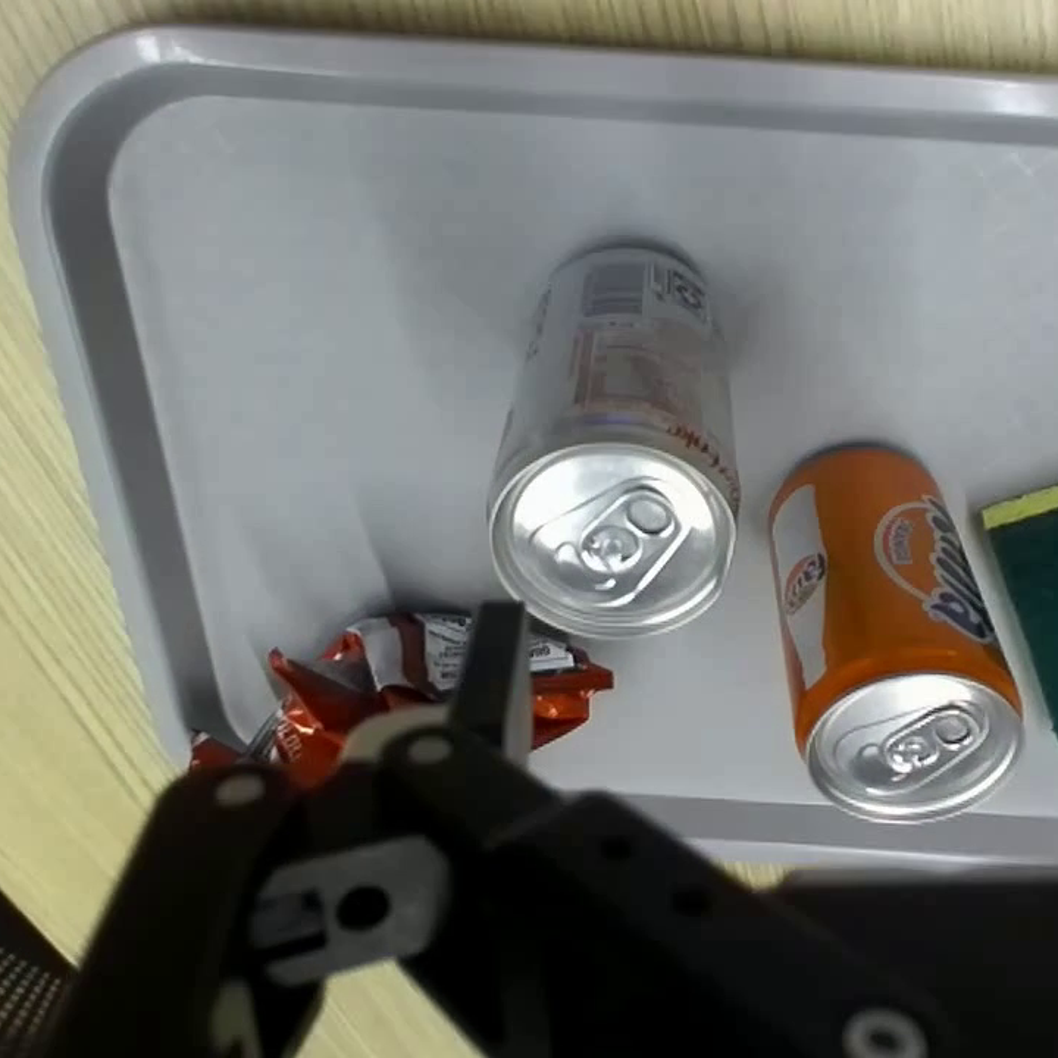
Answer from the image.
estimated width of the orange soda can at (866, 575): 52 mm.
width of the silver can at (631, 354): 52 mm.
lens-to-orange soda can at (866, 575) distance: 278 mm.
the silver can at (631, 354) camera range: 245 mm.
the grey tray at (785, 90) to the crumpled red packet at (315, 722) straight line: 223 mm.
